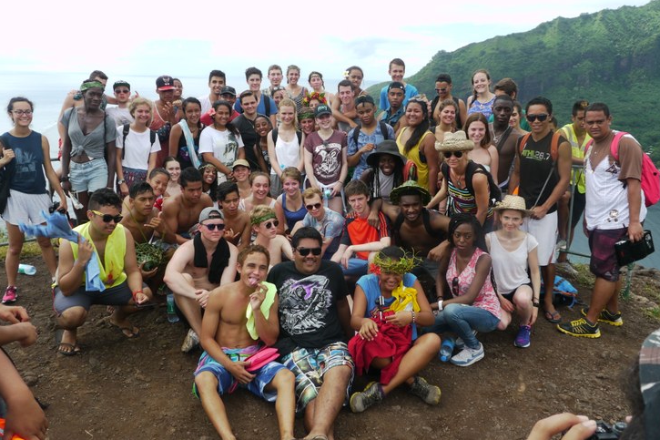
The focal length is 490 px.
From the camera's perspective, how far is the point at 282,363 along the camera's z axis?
4128 mm

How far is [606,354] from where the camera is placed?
4980 millimetres

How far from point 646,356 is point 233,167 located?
5.47m

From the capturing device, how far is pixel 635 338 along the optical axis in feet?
17.6

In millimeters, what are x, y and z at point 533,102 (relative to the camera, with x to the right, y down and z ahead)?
(2277, -1317, 5455)

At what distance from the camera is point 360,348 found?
4190mm

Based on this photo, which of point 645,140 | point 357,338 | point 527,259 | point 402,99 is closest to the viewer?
point 357,338

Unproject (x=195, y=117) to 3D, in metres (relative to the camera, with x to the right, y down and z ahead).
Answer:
(-1.87, -1.41, 6.78)

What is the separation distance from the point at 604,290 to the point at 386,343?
2.78 meters

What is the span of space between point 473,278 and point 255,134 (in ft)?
12.7

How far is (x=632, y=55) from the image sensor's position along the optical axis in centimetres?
5995

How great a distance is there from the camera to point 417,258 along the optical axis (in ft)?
16.1

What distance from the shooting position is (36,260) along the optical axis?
7499 mm

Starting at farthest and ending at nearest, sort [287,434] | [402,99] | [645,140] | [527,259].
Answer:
[645,140] > [402,99] > [527,259] > [287,434]

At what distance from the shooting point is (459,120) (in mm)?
6931

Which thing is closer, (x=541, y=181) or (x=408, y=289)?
(x=408, y=289)

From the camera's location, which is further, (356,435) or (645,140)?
(645,140)

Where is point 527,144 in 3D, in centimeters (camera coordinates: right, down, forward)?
(226, -87, 557)

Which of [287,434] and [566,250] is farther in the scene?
[566,250]

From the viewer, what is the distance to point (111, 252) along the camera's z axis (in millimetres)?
4895

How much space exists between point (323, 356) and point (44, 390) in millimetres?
2581

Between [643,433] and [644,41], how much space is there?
75.2 m

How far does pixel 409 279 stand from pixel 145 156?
4044mm
